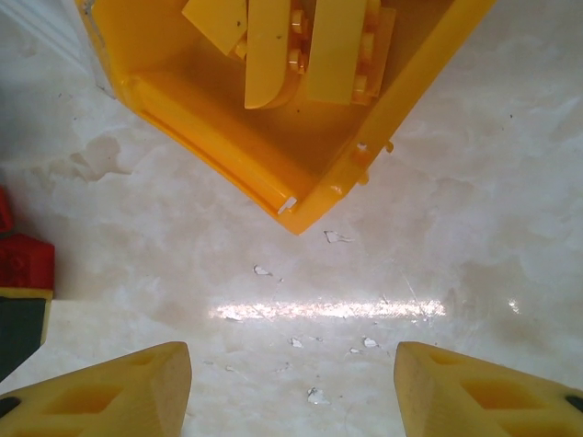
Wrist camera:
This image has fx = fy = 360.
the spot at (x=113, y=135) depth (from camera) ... 22.9 cm
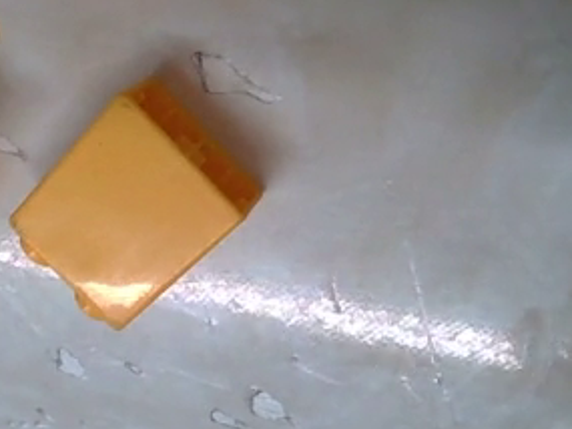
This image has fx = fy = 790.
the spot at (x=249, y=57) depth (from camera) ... 14.7 cm
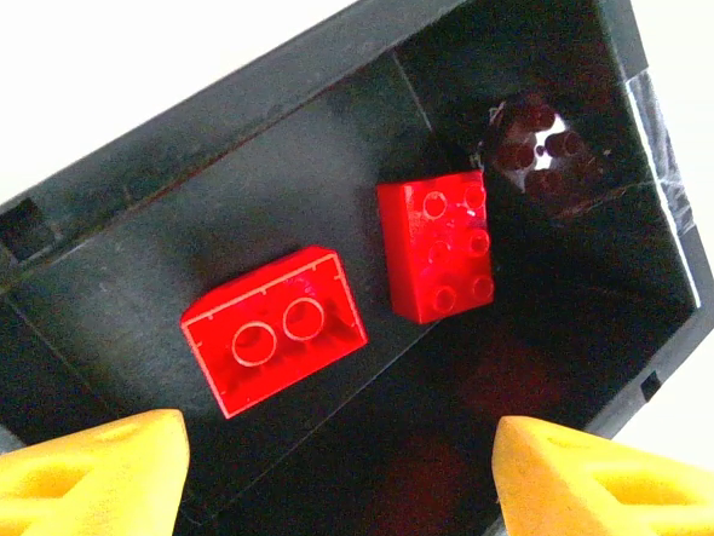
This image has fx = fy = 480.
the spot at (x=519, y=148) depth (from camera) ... 14.6 cm
